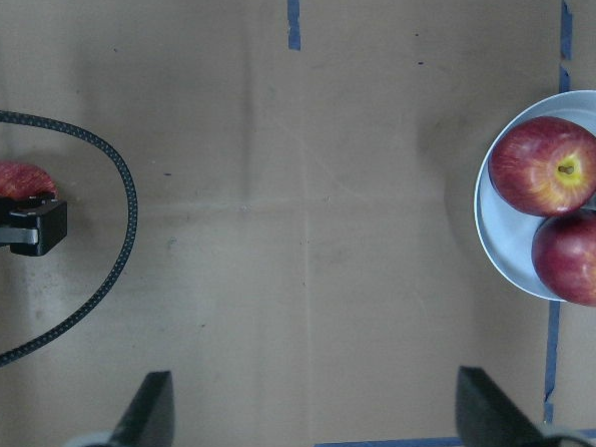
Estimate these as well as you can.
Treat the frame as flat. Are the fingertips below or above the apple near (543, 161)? Below
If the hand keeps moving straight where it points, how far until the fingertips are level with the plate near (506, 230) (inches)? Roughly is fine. About 10 in
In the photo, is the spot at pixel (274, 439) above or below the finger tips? Below
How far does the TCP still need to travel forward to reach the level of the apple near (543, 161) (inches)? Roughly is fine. About 8 in
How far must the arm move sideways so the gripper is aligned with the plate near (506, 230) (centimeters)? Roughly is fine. 19 cm to the right
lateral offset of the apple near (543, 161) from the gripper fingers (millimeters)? 184 mm to the right
